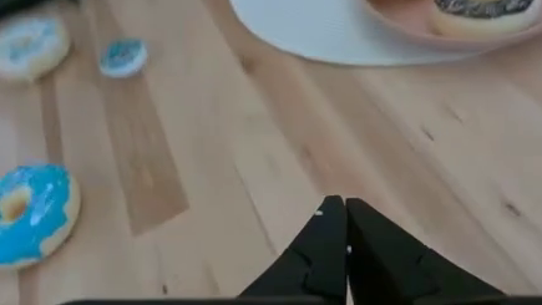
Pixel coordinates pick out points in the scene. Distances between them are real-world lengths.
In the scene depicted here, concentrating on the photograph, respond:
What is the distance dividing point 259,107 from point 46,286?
205mm

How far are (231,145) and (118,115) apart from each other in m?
0.123

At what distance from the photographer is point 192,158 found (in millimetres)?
335

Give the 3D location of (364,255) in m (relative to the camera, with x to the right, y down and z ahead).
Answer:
(0.019, 0.021, 0.081)

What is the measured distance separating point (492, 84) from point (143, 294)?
11.71 inches

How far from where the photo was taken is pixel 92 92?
1.359 ft

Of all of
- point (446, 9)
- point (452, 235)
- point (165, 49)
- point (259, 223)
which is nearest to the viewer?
point (452, 235)

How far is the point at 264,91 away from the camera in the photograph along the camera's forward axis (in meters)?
0.358

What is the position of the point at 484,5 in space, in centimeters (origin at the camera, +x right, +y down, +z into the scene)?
(16.4, -11.3, 29.6)

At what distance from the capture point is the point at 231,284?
0.268m

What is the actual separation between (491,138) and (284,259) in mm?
258

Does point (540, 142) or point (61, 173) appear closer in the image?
point (540, 142)

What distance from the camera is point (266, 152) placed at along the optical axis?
1.048 feet

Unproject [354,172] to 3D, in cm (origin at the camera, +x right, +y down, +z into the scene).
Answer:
(6.1, 1.4, 29.0)

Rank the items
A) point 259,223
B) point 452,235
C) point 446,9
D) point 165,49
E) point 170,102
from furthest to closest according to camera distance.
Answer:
point 165,49 > point 170,102 > point 446,9 > point 259,223 > point 452,235

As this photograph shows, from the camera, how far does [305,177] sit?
0.298 meters

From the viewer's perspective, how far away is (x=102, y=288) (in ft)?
0.952

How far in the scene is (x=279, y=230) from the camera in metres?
0.280

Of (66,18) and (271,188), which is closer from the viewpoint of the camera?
(271,188)

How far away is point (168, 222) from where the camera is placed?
0.307 metres

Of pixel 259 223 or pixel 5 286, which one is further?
pixel 5 286

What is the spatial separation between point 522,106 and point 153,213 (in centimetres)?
28.6

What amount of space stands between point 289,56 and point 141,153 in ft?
0.513
